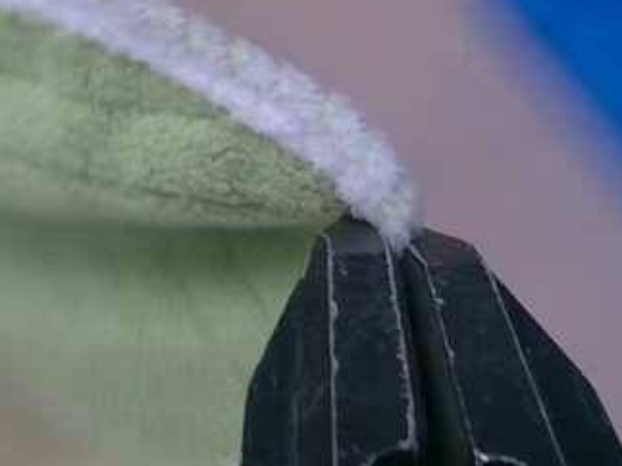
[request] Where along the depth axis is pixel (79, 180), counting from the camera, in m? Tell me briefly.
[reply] About 0.100 meters from the camera.
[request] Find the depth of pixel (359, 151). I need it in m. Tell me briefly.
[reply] It's roughly 0.090 meters from the lens.
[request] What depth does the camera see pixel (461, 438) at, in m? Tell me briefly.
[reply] Looks like 0.063 meters.
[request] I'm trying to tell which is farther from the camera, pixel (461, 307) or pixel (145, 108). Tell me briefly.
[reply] Pixel (145, 108) is further.
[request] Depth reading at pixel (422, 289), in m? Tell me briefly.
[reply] Somewhere near 0.077 meters.
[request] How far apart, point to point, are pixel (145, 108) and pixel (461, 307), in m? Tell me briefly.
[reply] My estimate is 0.048 meters.
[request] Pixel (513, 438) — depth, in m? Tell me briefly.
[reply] 0.063 meters from the camera.
